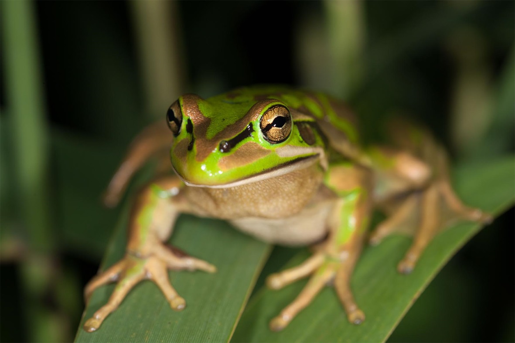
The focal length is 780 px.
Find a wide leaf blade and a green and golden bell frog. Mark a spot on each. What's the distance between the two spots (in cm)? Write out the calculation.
Wide leaf blade: at (193, 286), depth ≈ 12.7 cm
Green and golden bell frog: at (278, 191), depth ≈ 13.3 cm
Offset in the image plane ≈ 2.1 cm
Depth offset = 13.3 - 12.7 = 0.6 cm
Total distance = √(offset in the image plane² + depth offset²) = √(2.1² + 0.6²) = 2.2 cm
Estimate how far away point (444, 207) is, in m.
0.151
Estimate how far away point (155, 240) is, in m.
0.139
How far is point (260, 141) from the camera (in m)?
0.123
